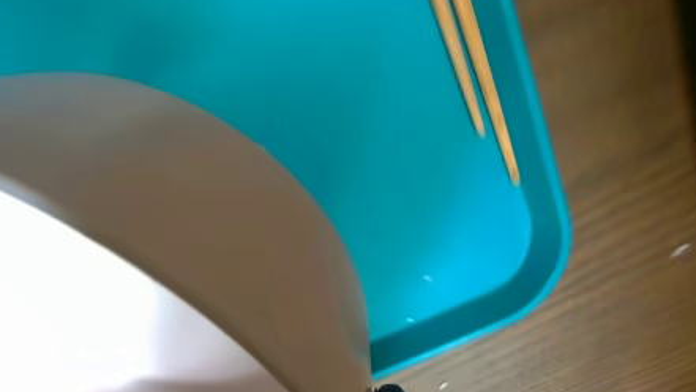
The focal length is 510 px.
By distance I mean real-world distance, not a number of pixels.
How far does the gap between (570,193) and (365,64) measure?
0.130 m

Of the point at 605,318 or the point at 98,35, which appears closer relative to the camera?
the point at 98,35

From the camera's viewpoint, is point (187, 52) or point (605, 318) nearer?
point (187, 52)

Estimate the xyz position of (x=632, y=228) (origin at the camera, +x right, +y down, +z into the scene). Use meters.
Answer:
(0.159, 0.018, 0.279)

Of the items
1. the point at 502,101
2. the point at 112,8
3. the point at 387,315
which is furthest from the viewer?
the point at 387,315

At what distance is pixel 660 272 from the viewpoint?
0.288m

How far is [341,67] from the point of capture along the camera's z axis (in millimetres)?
240

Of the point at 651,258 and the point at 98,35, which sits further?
the point at 651,258

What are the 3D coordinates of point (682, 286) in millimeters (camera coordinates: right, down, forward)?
(199, 54, 292)

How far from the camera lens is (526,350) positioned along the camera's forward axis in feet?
0.974

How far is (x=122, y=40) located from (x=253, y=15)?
0.058 m

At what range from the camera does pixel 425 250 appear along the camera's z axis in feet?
0.883

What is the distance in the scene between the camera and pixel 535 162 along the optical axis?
0.250 metres

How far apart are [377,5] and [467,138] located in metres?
0.076

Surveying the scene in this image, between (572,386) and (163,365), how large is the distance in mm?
261

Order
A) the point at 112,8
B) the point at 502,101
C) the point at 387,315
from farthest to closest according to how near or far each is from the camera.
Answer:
the point at 387,315 → the point at 502,101 → the point at 112,8

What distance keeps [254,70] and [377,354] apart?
161 millimetres

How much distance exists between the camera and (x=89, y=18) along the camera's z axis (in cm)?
22.7

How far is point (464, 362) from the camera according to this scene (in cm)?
29.6

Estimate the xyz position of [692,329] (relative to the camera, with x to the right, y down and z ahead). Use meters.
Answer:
(0.212, 0.082, 0.301)

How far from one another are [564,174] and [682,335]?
0.456ft

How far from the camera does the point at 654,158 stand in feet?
0.880

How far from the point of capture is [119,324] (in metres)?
0.139
